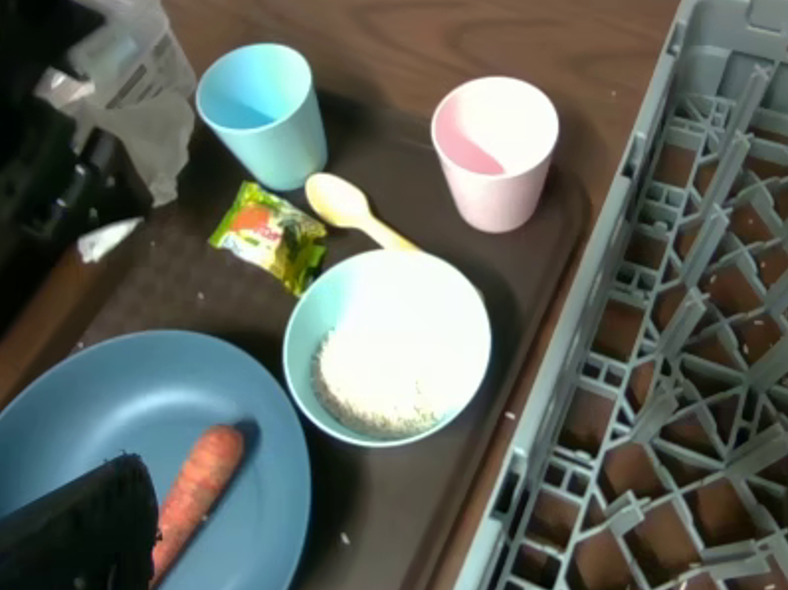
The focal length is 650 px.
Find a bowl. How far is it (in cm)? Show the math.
Position in the image: (394, 295)
Edge pixels: (284, 348), (490, 348)
Size in pixels = 490 - 284 = 206 px
Physical size ≈ 12.1 cm
Depth = focal length · physical size / size in pixels = 650 · 12.1 / 206 = 38.2 cm
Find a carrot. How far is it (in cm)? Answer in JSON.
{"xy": [214, 456], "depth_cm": 36.8}
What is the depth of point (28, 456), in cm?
37.6
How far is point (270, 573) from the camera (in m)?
0.342
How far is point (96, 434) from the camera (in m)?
0.395
